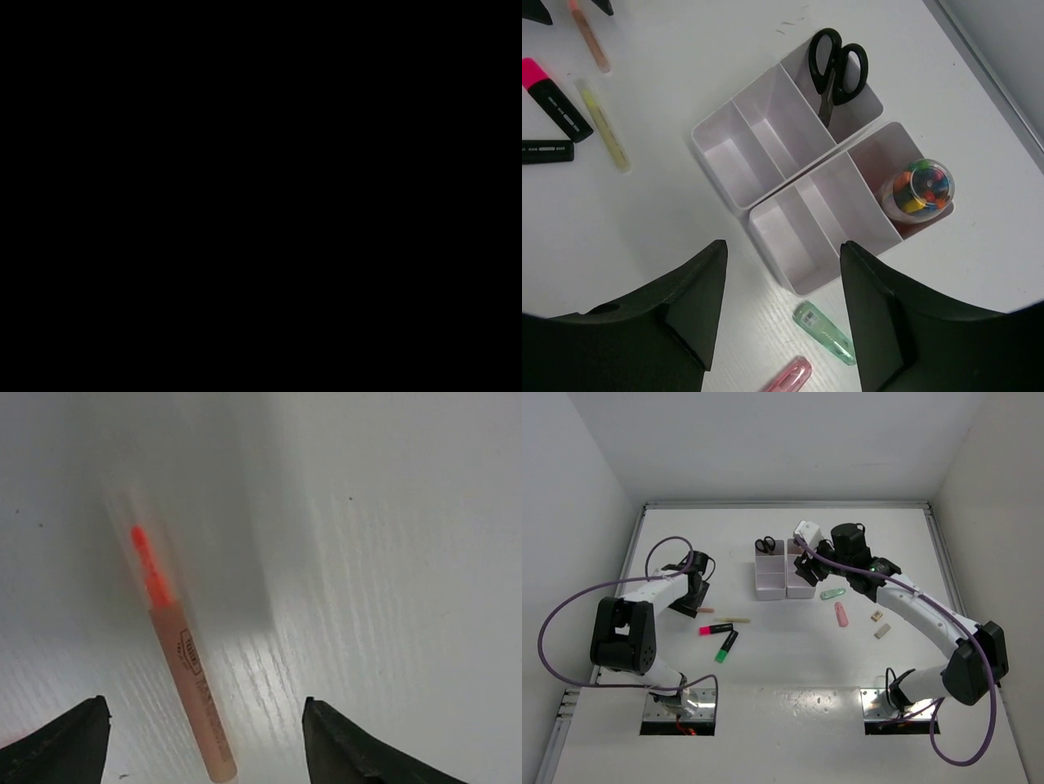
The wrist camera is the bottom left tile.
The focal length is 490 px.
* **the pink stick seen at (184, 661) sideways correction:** left: 0.3 in
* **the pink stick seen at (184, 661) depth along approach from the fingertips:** 1.1 in
